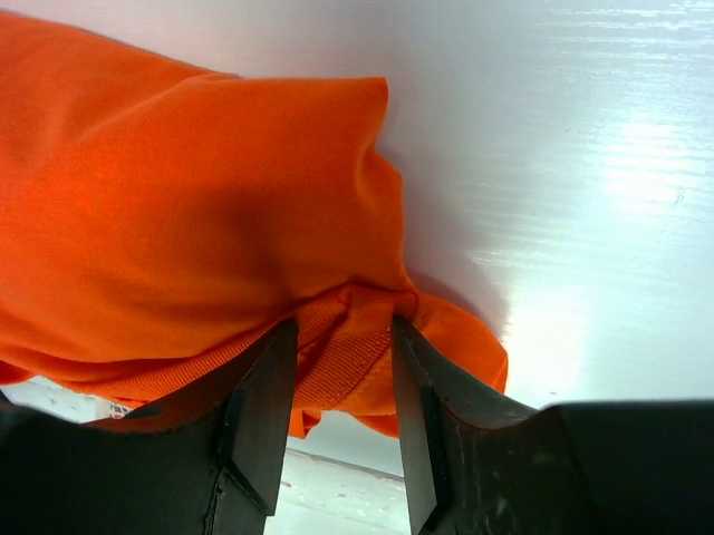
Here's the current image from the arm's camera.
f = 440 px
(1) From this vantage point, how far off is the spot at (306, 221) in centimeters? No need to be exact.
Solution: 12 cm
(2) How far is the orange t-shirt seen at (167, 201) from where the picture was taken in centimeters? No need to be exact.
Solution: 11 cm
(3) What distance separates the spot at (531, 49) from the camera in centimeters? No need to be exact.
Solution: 11 cm
